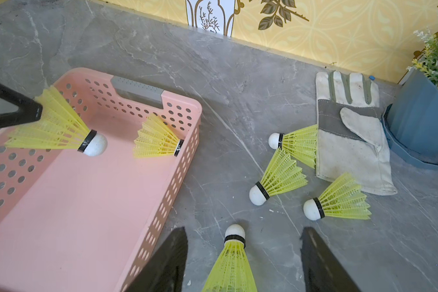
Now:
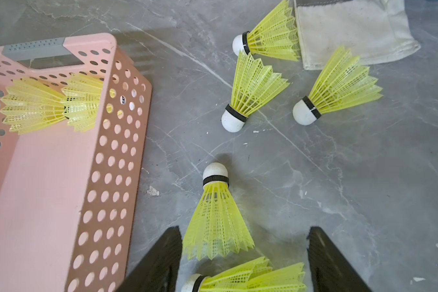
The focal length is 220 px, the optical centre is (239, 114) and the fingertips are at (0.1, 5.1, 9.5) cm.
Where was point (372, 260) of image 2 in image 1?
out of view
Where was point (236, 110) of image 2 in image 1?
[265, 189]
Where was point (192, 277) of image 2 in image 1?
out of view
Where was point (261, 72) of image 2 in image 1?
[293, 170]
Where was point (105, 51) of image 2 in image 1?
[187, 110]
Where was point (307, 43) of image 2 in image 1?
[322, 158]
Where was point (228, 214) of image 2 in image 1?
[242, 273]
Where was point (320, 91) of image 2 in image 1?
[329, 198]
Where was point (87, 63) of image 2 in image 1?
[165, 110]
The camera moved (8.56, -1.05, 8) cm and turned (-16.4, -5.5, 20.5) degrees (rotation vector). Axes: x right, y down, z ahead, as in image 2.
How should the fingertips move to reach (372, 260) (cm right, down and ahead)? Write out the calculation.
In image 1: out of view, so can't triangulate
Depth ≈ 19.8 cm
Right of the camera ≈ 12.0 cm
Down from the camera ≈ 12.3 cm
From the fingertips = (right, down, depth) - fingertips = (12.0, 12.3, 19.8) - (0.1, 5.1, 9.5) = (11.9, 7.2, 10.3) cm
Between the fingers? no
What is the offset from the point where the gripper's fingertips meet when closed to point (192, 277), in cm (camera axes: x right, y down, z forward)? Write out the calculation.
In image 1: out of view, so can't triangulate
Depth ≈ 20.4 cm
Right of the camera ≈ -4.4 cm
Down from the camera ≈ 14.1 cm
From the fingertips = (right, down, depth) - fingertips = (-4.4, 14.1, 20.4) - (0.1, 5.1, 9.5) = (-4.5, 9.0, 10.9) cm
Between the fingers? no
